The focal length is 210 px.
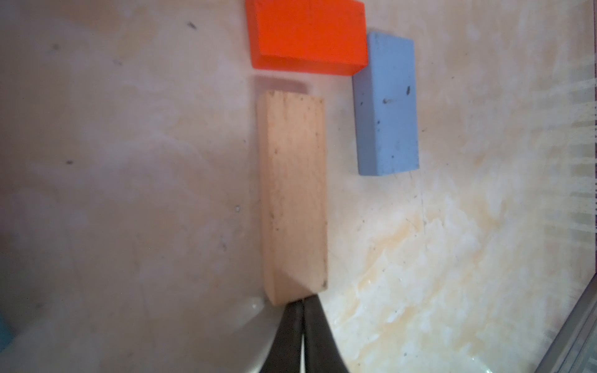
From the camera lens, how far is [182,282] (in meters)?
0.077

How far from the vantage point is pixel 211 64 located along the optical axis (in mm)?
78

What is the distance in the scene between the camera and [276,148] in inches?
2.99

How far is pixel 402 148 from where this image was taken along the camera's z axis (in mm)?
103

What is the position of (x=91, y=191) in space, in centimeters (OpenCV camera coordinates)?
(-6.6, 0.2, 6.5)

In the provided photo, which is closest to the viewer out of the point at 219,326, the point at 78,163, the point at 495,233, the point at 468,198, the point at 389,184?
the point at 78,163

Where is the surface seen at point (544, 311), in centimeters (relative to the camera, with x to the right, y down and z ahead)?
(27.2, 13.4, 23.4)

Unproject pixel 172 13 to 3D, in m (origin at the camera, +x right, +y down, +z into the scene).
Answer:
(-0.044, -0.055, 0.072)

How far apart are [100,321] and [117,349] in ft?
0.036

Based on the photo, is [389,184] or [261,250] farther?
[389,184]

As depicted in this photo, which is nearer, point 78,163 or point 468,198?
point 78,163

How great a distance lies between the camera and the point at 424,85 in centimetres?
12.9

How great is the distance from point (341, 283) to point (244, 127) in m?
0.085

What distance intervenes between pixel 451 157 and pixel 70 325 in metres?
0.201

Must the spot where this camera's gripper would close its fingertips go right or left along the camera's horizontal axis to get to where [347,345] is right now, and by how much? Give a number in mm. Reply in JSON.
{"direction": "right", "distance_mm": 25}

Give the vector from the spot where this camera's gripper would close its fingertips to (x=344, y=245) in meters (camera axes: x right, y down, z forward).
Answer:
(0.022, -0.021, 0.013)

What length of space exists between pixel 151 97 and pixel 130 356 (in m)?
0.083

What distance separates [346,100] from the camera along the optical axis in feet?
0.344

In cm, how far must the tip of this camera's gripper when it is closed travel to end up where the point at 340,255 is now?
2.9

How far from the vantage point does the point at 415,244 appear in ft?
0.436

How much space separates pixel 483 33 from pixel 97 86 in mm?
230

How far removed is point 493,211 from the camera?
0.569ft

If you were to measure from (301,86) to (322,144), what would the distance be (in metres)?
0.029

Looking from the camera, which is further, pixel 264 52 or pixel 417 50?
pixel 417 50

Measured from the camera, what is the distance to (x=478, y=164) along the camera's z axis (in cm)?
16.0

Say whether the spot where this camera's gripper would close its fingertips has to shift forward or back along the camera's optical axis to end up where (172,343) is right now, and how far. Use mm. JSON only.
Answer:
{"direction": "back", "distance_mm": 18}

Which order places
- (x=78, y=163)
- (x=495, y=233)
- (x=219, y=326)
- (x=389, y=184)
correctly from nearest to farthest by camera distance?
1. (x=78, y=163)
2. (x=219, y=326)
3. (x=389, y=184)
4. (x=495, y=233)
